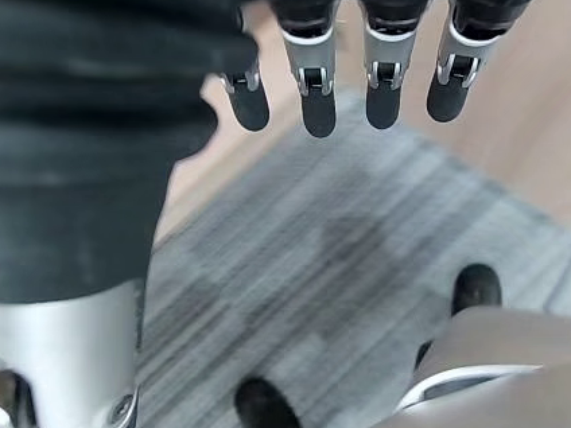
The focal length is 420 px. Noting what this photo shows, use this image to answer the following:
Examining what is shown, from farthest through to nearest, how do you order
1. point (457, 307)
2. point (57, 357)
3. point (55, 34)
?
1. point (457, 307)
2. point (57, 357)
3. point (55, 34)

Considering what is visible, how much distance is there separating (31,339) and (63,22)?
0.052 m

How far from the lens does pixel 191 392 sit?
2.073ft

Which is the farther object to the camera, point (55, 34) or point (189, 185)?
point (189, 185)

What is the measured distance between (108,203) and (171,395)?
64.9cm

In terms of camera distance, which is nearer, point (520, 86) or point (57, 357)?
point (57, 357)

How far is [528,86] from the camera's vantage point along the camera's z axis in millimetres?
379

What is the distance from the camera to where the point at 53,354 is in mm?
74

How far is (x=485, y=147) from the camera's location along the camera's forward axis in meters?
0.515

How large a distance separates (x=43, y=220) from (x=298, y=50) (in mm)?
102

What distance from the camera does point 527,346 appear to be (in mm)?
229

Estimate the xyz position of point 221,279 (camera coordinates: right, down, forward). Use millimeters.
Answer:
(-99, 100, 657)

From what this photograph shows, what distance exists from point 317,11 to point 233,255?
566mm

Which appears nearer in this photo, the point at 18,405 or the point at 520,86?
the point at 18,405

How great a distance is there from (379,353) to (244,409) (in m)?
0.205

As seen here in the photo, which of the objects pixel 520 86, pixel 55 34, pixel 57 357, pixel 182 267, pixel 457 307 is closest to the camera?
pixel 55 34

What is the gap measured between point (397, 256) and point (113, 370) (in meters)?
0.570

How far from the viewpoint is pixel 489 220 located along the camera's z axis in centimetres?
60.2

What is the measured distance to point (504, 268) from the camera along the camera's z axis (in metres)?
0.587

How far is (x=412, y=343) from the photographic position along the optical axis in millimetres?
591

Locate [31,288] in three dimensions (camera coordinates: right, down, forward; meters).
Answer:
(-0.039, 0.011, 0.067)

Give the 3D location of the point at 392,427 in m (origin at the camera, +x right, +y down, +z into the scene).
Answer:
(0.051, 0.103, 0.202)

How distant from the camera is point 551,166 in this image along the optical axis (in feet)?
1.499
